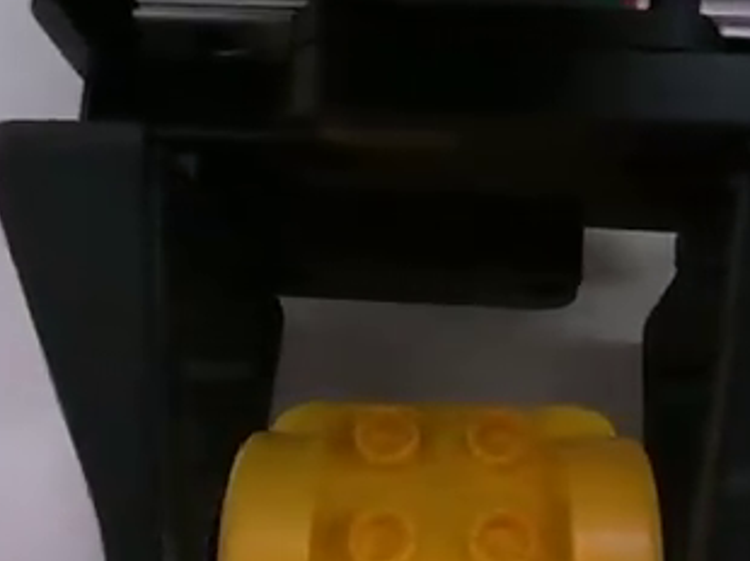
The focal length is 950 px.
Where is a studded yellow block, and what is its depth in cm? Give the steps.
Location: (492, 513)
Opposite edges: (219, 550), (659, 526)
Size in the image = sqrt((659 - 219)**2 + (550 - 526)**2) = 441 px
True size ~ 5.6 cm
Distance from the camera = focal length * true size / size in the image = 950 * 5.6 / 441 = 12.1 cm
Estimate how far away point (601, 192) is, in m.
0.12
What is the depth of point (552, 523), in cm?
12.5
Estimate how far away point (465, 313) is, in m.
0.18
